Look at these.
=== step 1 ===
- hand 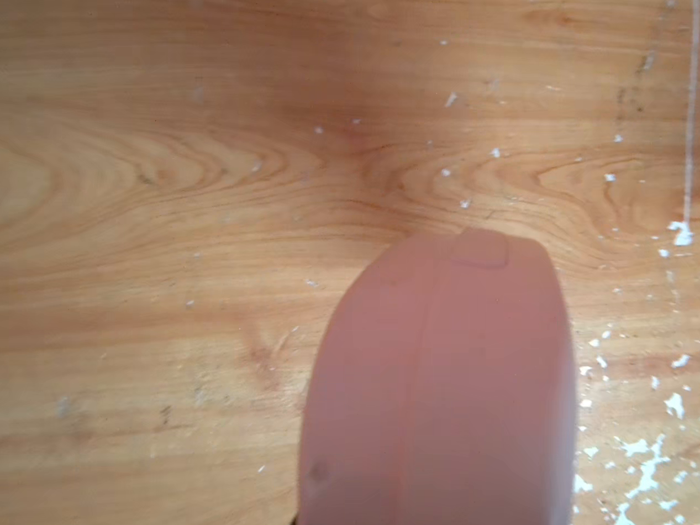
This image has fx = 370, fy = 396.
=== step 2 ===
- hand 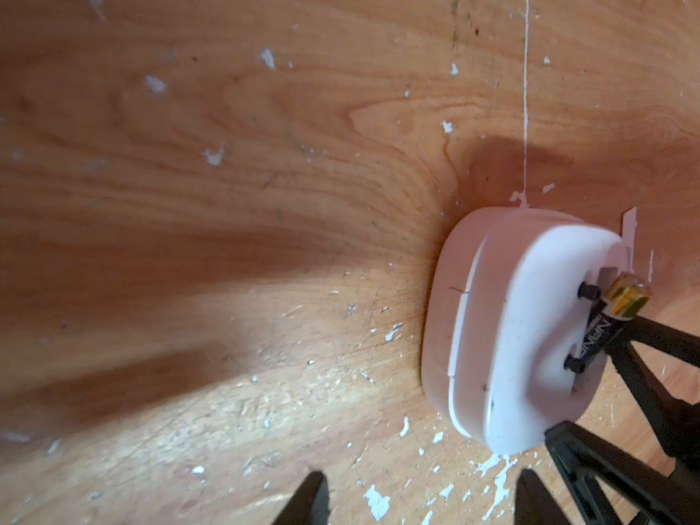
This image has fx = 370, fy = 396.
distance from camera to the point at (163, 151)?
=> Close to 9.9 cm.
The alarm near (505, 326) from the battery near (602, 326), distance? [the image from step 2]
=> Around 5.5 cm.
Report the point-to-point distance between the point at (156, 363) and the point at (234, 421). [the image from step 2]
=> Around 2.9 cm, point to point.
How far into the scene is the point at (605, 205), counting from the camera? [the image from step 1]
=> It's roughly 17.9 cm from the lens.
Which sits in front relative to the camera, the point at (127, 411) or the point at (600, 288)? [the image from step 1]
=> Closer: the point at (600, 288)
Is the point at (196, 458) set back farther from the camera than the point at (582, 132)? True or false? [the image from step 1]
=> true
